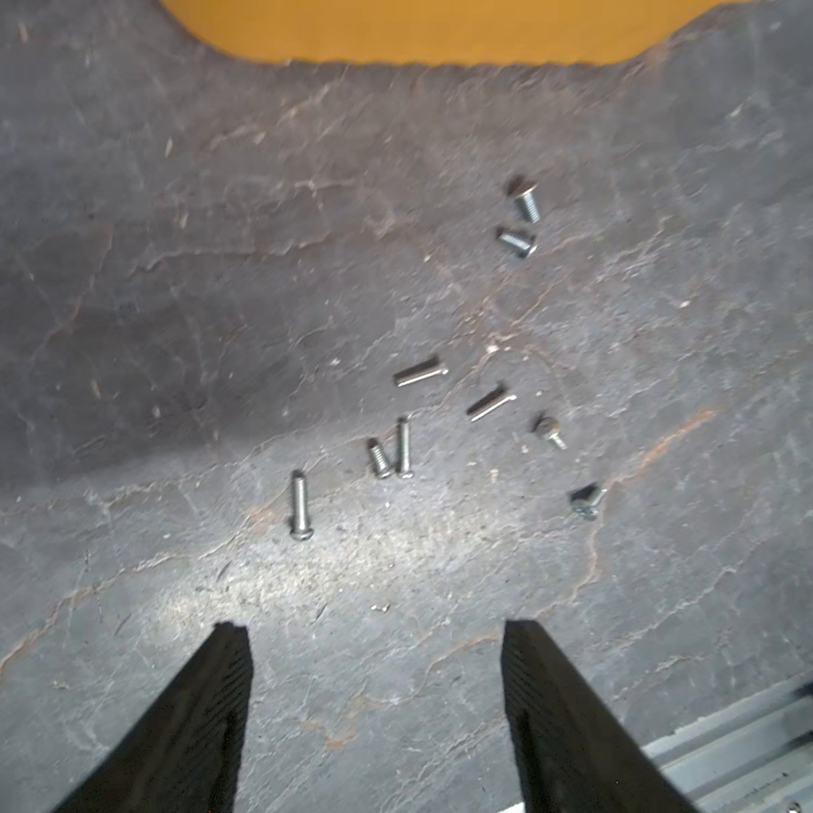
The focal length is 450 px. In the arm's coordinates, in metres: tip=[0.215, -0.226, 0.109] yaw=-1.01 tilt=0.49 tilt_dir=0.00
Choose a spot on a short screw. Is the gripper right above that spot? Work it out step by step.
Short screw: at (302, 532)
Going straight down, the gripper lands at: (307, 515)
Error right in the picture ≈ -0.002 m
Error up in the picture ≈ -0.006 m
Picture right, in the arm's axes = (cos(yaw), sin(yaw)) = (cos(-1.01), sin(-1.01)) = (0.532, -0.847)
Picture up, in the arm's axes = (-sin(yaw), cos(yaw)) = (0.847, 0.532)
Move = error right × picture right + error up × picture up = -0.002 × (0.532, -0.847) + (-0.006) × (0.847, 0.532) = (-0.006, -0.001) m
Target = tip + move = (0.215, -0.226) + (-0.006, -0.001) = (0.209, -0.227) m
Distance to move = √((-0.006)² + (-0.001)²) = 0.006 m
Lined up (within 0.02 m)? 0.006 < 0.02, so yes
